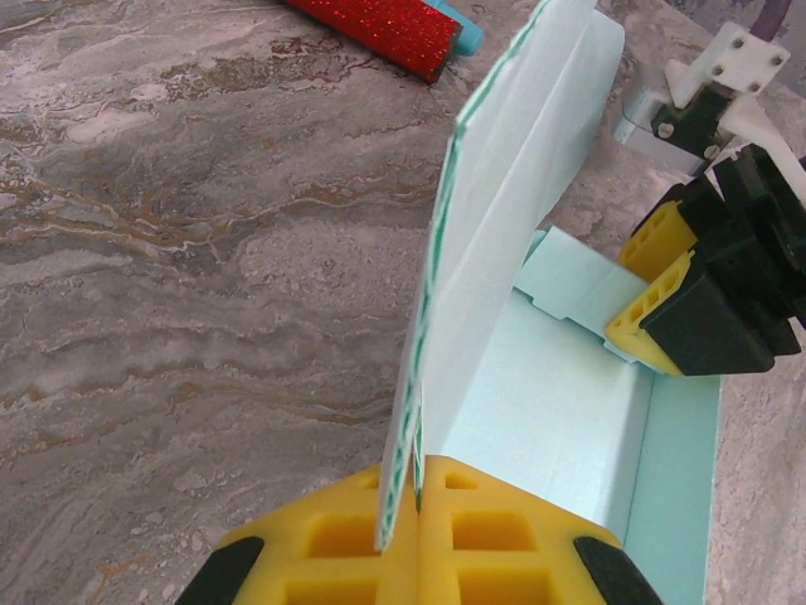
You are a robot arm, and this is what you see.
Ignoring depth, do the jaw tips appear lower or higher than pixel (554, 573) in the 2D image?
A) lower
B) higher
B)
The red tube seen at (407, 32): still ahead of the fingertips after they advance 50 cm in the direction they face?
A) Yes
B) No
B)
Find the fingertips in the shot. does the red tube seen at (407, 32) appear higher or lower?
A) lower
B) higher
B)
